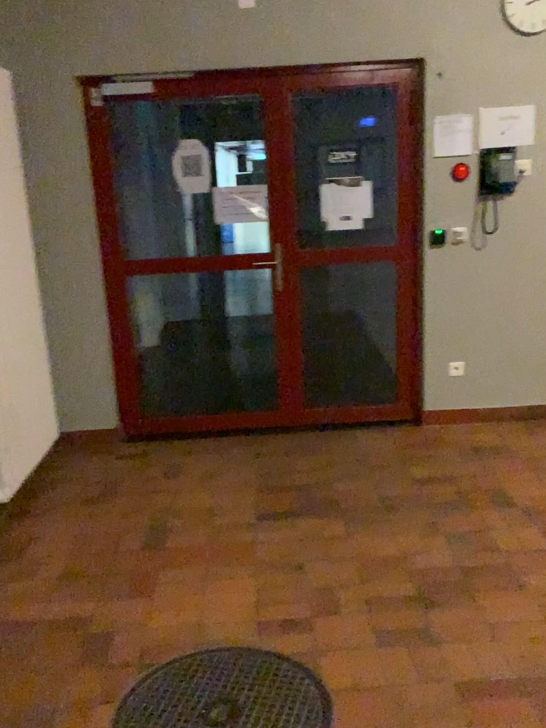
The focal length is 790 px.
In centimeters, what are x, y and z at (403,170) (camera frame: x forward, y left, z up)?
(455, -75, 110)

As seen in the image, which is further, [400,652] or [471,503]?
[471,503]

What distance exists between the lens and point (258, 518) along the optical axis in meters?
3.69

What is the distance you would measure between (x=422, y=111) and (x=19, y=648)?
11.2 ft

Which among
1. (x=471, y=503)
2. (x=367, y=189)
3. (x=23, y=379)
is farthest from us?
(x=367, y=189)

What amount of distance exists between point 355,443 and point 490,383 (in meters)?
0.93

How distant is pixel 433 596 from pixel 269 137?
8.96 ft

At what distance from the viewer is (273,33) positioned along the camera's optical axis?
430 cm

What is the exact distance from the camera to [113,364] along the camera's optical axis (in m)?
4.81

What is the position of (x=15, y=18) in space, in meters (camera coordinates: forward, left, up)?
(4.21, 1.36, 1.83)

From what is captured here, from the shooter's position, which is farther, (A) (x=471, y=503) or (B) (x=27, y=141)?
(B) (x=27, y=141)

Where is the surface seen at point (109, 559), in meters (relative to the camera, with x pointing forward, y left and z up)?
(3.36, 0.70, -0.83)

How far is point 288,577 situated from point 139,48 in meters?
2.92

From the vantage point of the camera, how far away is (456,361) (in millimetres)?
4811

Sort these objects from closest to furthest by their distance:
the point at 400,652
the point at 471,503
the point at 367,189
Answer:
1. the point at 400,652
2. the point at 471,503
3. the point at 367,189

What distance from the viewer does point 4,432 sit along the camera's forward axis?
12.4 ft

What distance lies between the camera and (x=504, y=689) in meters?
2.41

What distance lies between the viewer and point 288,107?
4487mm

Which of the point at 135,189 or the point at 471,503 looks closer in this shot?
the point at 471,503

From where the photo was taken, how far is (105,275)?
15.4ft

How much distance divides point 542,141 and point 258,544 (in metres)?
2.80

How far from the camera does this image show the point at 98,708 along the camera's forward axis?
242 cm

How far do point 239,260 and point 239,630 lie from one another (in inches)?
96.6
